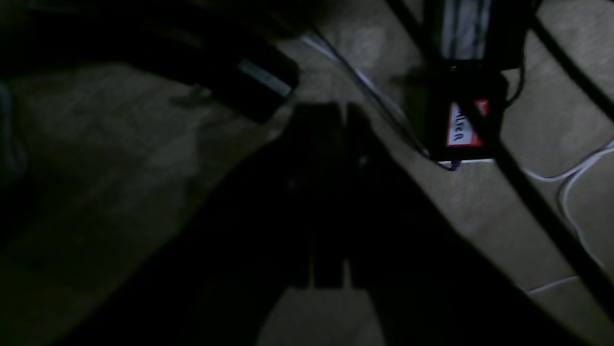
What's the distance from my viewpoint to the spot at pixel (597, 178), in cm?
Approx. 75.7 cm.
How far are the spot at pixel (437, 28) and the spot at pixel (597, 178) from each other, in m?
Approx. 0.453 m.
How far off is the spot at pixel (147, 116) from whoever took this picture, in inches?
Approx. 25.0 in.
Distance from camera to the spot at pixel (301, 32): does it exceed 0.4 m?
Yep.
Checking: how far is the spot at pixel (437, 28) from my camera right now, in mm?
Approx. 552 mm.
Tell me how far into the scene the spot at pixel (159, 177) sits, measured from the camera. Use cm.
Approx. 69.1 cm.
